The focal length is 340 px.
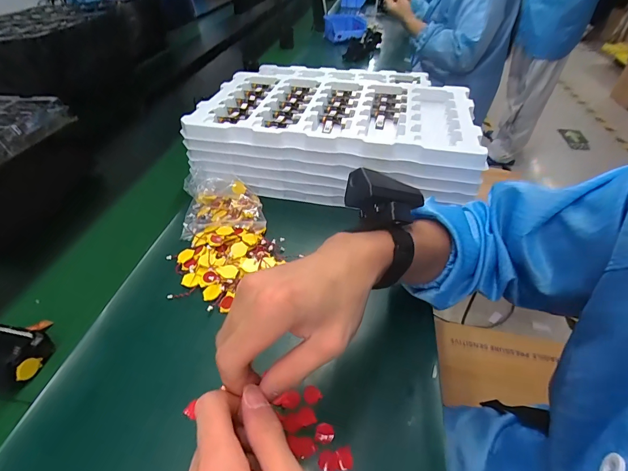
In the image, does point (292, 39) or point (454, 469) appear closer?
point (454, 469)

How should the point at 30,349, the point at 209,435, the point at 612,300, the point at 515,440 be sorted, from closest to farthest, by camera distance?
the point at 209,435 → the point at 612,300 → the point at 30,349 → the point at 515,440

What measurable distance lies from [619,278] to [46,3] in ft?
7.480

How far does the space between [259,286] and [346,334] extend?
64mm

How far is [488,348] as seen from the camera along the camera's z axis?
86.9 cm

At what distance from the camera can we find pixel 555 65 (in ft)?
4.580

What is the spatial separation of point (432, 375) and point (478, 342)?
2.185 feet

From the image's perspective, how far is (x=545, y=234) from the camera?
306 millimetres

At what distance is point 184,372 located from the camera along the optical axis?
1.097ft

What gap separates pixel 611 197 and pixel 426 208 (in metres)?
0.136

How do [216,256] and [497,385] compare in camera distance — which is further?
[497,385]

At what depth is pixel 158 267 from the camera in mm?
426

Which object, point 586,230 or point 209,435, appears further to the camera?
point 586,230

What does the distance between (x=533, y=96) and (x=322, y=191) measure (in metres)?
1.455

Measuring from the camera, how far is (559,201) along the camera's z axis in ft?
0.973

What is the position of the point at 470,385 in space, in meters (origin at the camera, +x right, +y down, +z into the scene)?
(0.339, 0.325, 0.739)

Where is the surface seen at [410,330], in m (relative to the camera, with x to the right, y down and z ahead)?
(0.109, 0.107, 0.383)

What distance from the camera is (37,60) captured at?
840 millimetres

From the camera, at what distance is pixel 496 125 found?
1.860 metres

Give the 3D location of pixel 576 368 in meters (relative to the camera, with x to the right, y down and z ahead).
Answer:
(0.216, 0.110, 0.281)

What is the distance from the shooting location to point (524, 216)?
311 millimetres

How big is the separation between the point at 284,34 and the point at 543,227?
118.7cm

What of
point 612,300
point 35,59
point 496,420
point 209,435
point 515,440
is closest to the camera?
point 209,435
